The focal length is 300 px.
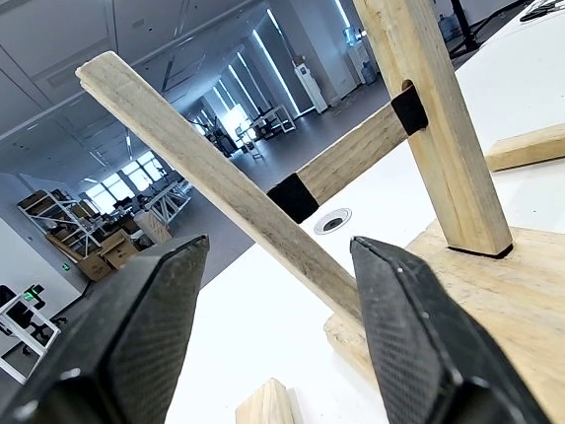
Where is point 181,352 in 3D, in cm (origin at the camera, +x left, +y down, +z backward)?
(2.7, 3.7, -7.8)

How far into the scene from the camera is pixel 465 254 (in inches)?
7.95

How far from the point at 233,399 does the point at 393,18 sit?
288 mm

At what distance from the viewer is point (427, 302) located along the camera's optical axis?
60mm

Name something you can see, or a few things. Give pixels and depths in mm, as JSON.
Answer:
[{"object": "standing legs", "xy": [435, 125], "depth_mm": 171}]

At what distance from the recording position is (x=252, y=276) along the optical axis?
0.412 metres

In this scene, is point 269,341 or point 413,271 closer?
point 413,271

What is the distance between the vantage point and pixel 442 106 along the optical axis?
163 millimetres

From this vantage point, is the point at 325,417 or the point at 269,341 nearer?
the point at 325,417

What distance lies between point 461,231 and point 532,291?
5.2 cm

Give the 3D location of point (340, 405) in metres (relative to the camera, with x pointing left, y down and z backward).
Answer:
(-0.038, 0.126, -0.187)

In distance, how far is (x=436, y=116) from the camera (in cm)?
16.8

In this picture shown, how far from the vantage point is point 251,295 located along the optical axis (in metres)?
0.371

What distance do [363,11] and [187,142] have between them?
125 mm

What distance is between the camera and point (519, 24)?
2.414 ft

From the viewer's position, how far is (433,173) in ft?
0.619

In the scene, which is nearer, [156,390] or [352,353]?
[156,390]

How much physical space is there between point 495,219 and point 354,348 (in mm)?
117
